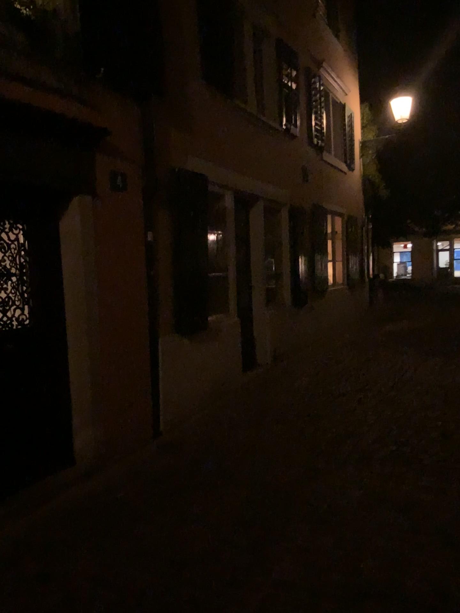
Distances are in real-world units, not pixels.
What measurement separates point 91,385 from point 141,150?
6.47ft

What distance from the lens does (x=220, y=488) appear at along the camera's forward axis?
3428 millimetres

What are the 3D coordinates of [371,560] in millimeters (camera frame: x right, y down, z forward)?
(709, 1299, 2549)

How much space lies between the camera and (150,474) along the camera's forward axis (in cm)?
368

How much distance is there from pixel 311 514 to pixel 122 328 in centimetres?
200

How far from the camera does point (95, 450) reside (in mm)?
3799

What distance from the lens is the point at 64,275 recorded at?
368cm

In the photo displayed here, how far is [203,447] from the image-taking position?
4117 mm

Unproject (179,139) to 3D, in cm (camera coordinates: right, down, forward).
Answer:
(-47, -152, 483)

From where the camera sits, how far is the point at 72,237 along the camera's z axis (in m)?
3.66

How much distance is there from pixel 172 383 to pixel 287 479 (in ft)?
5.16

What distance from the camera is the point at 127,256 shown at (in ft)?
13.6

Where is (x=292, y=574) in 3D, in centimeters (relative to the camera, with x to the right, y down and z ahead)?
(31, 134, 249)

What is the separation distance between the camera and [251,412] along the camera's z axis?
4.93 m

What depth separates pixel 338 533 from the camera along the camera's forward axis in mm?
2801

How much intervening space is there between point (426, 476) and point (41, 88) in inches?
141

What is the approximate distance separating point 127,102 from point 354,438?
3.30 metres
